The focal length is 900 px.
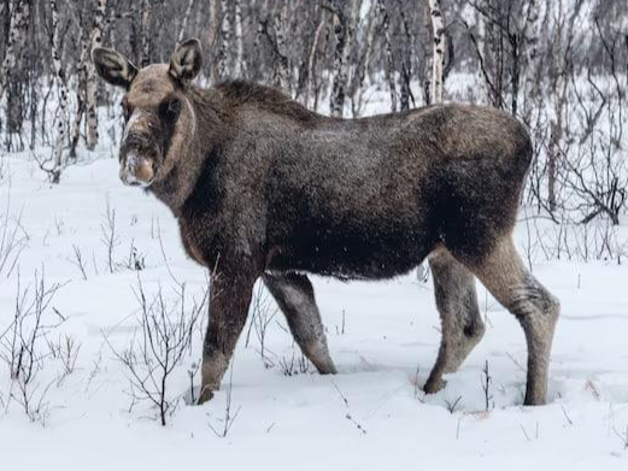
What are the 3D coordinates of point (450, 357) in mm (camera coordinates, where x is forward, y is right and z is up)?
(4937, 746, -667)

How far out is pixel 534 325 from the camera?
4488 millimetres

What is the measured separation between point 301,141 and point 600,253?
4127 millimetres

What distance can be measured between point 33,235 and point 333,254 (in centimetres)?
585

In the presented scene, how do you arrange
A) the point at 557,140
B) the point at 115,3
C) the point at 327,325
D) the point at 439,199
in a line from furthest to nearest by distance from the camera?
the point at 115,3 → the point at 557,140 → the point at 327,325 → the point at 439,199

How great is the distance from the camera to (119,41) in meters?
25.4

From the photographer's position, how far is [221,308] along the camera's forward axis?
15.1 feet

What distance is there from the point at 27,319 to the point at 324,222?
2.41 meters

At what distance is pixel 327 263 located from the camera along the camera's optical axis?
4.62 metres

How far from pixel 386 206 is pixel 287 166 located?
57cm

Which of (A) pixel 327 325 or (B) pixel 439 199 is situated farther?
(A) pixel 327 325

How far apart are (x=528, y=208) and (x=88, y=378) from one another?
725 cm

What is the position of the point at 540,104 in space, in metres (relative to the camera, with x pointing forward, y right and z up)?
(11.05, 2.78, 1.61)

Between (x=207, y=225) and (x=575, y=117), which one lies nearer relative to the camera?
(x=207, y=225)

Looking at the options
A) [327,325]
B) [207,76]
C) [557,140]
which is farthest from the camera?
[207,76]

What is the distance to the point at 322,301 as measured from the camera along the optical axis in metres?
6.63

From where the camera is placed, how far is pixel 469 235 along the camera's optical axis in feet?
14.4

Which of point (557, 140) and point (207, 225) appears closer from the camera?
point (207, 225)

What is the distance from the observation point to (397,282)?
7.36m

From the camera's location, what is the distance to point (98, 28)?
13.1 metres

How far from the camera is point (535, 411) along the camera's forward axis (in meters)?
4.26

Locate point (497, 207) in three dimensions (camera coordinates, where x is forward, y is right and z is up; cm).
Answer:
(441, 90, 14)

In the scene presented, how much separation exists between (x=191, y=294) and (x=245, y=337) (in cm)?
99
